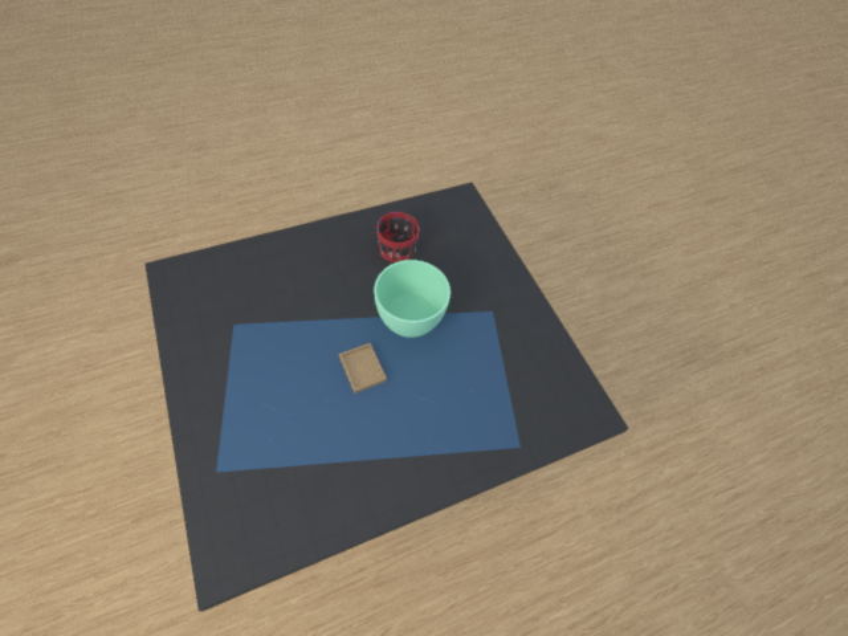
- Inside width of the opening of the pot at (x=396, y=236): 10.0 centimeters
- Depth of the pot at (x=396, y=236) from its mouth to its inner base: 7.4 centimeters
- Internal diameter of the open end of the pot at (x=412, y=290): 16.0 centimeters
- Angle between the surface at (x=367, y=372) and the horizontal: 1 degree
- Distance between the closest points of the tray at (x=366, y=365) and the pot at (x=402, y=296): 5.4 centimeters
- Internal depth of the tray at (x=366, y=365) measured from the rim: 0.8 centimeters
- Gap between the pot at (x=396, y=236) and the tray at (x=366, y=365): 24.6 centimeters
